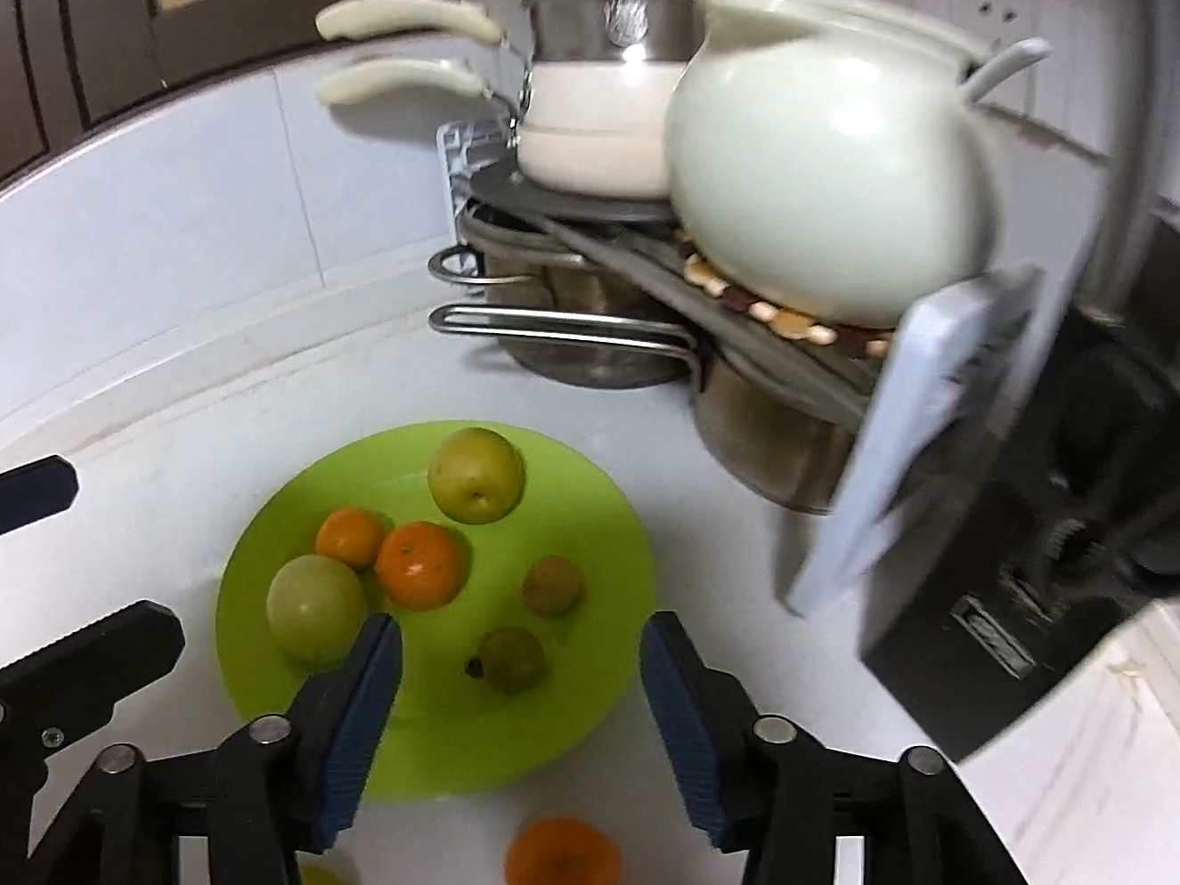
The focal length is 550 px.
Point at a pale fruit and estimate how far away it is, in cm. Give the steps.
Position in the image: (476, 471)
Opposite edges: (427, 475), (524, 475)
Size in the image = 524 - 427 = 97 px
Real size ≈ 4.9 cm
Depth = focal length · real size / size in the image = 550 · 4.9 / 97 = 27.8 cm
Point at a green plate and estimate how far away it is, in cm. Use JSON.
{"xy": [456, 736], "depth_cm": 20.9}
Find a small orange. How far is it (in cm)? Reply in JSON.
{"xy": [559, 865], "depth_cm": 14.9}
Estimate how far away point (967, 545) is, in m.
0.159
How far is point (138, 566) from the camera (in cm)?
29.7
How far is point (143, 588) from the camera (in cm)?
28.4
